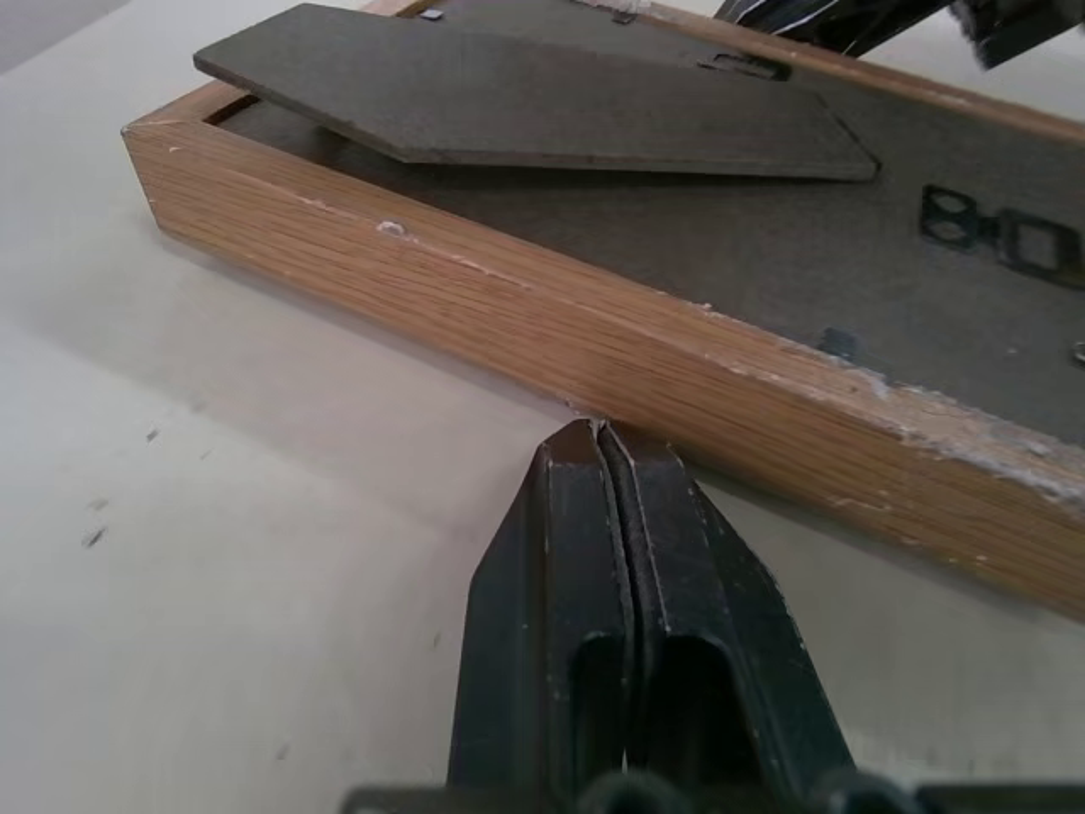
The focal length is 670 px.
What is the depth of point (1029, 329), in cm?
9.9
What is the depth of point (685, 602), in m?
0.061
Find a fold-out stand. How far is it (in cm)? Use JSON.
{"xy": [528, 102], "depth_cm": 11.0}
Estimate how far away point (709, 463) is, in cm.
9.7
